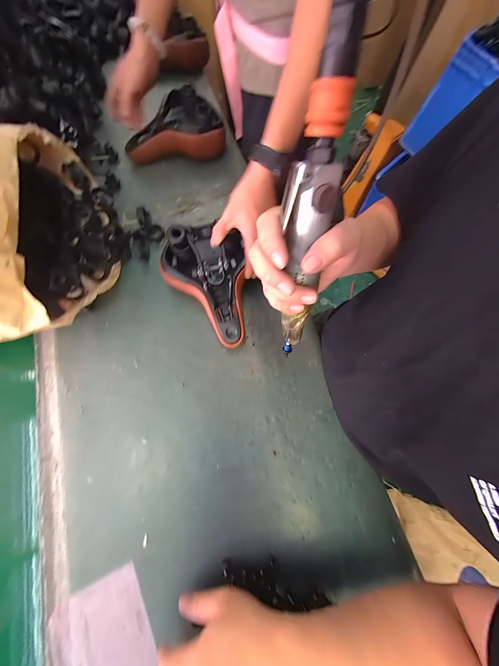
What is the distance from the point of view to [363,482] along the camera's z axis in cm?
36.1

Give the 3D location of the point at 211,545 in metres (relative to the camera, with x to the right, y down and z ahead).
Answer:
(-0.058, 0.325, 0.339)

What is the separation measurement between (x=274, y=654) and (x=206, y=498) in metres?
0.172

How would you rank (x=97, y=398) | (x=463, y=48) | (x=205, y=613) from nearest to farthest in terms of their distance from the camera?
(x=205, y=613)
(x=97, y=398)
(x=463, y=48)

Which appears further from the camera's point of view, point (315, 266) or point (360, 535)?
point (360, 535)

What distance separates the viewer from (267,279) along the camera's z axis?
0.203 meters

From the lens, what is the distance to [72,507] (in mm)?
350

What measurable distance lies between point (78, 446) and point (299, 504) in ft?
1.251

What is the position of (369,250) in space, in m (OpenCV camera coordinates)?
(0.175, -0.120, 0.321)

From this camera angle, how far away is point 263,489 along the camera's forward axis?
362 mm

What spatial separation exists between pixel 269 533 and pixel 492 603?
0.250 metres

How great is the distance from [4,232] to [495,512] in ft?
1.900

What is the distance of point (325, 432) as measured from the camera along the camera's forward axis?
1.266 feet

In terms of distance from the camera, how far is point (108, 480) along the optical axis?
363mm

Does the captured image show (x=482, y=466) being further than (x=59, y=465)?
No

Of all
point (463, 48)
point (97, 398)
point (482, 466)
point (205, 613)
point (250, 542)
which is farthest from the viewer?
point (463, 48)

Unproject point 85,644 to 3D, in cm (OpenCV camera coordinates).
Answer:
(-22.6, 42.9, 30.5)

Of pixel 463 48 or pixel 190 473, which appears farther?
pixel 463 48

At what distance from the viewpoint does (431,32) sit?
1300 millimetres

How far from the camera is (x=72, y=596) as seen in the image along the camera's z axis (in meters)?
0.318

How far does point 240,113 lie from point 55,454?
81.2 cm

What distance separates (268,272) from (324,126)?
0.336ft

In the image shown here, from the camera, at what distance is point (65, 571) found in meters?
0.327
